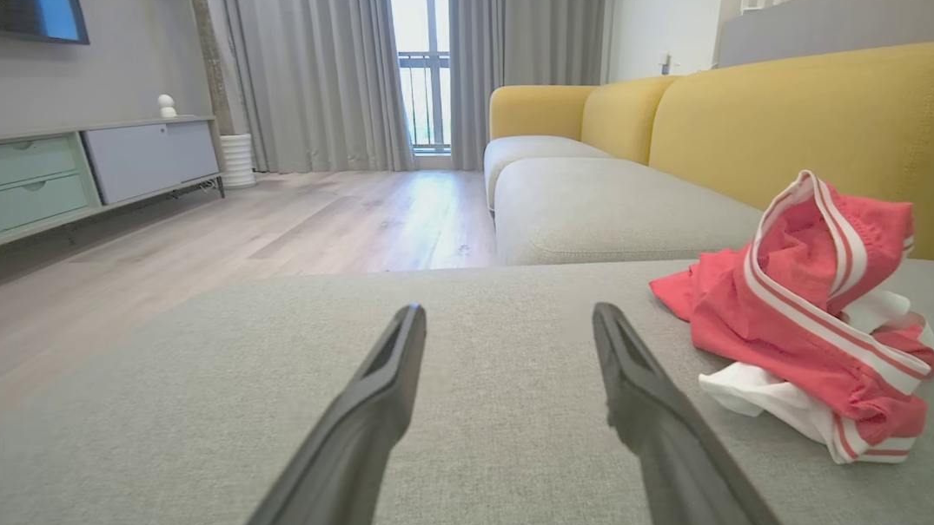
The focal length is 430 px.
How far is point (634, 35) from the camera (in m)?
2.731
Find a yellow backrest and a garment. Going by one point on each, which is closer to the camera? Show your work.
Yellow backrest: pixel (921, 122), depth ≈ 64.0 cm
Garment: pixel (778, 302), depth ≈ 25.6 cm
Compare the depths: 25.6 < 64.0
Answer: garment
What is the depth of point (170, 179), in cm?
220.6
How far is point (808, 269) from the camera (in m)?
0.256
